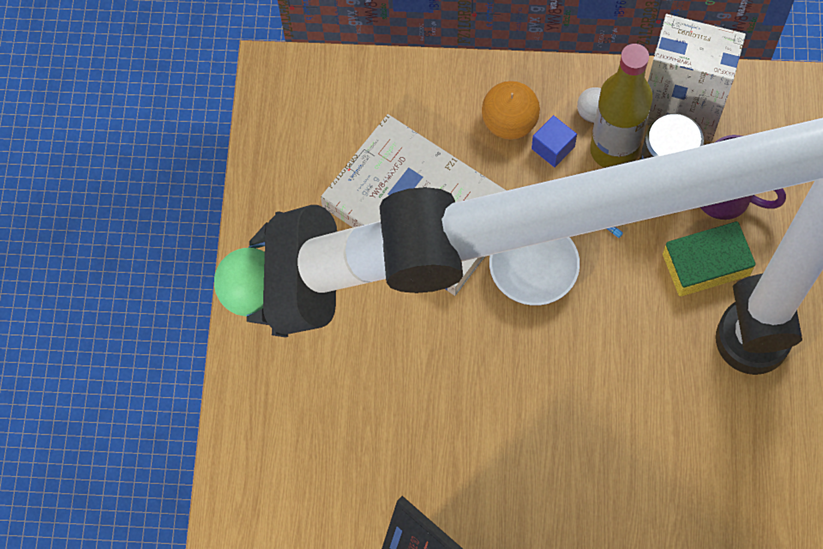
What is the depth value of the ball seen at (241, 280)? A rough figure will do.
1.5 metres
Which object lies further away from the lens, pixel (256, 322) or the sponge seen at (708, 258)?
the sponge seen at (708, 258)
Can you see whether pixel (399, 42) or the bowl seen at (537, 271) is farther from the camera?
pixel (399, 42)
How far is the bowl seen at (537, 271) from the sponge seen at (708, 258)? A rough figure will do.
0.2 metres
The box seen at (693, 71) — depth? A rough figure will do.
1.8 metres
